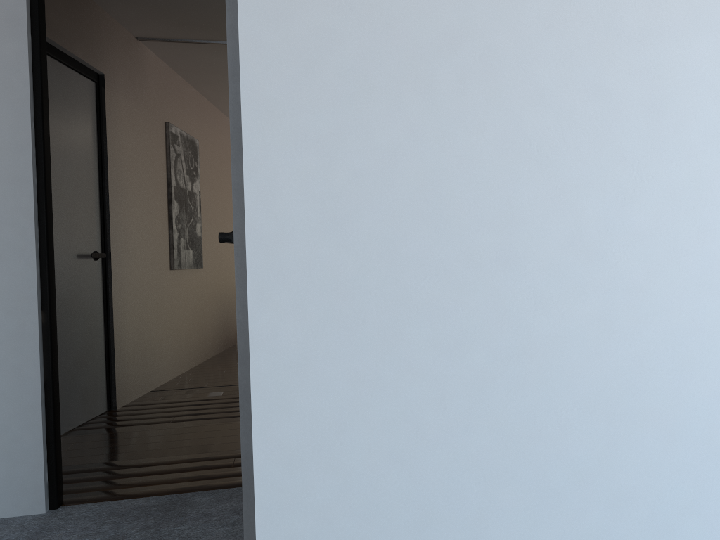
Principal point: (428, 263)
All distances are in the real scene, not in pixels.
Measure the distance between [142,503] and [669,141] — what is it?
7.40 feet

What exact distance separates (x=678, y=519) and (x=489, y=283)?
508mm

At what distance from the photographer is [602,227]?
102cm

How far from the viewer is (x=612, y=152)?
1024 millimetres

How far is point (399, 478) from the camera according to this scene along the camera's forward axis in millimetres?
1005

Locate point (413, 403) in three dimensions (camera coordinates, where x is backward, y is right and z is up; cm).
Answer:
(-101, -2, -23)

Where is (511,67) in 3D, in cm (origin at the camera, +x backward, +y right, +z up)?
(-101, 14, 32)

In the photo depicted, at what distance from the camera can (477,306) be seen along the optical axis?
39.8 inches

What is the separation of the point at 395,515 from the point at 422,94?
68 cm

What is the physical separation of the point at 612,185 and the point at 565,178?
79mm

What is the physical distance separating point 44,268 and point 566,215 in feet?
6.81

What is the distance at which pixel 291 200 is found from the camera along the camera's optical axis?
99 cm

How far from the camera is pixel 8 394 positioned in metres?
2.23

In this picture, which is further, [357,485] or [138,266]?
[138,266]

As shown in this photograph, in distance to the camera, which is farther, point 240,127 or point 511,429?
point 240,127

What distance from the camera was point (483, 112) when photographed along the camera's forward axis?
1.01 meters

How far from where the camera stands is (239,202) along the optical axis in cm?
157

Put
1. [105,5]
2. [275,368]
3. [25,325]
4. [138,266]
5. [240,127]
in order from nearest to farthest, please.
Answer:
[275,368]
[240,127]
[25,325]
[105,5]
[138,266]

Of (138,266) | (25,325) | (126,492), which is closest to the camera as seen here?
(25,325)

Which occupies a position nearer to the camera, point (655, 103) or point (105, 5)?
point (655, 103)

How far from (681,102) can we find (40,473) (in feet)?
8.01

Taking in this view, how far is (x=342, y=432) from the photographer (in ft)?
3.28

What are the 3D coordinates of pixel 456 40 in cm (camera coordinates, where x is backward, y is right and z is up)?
(-101, 5, 36)
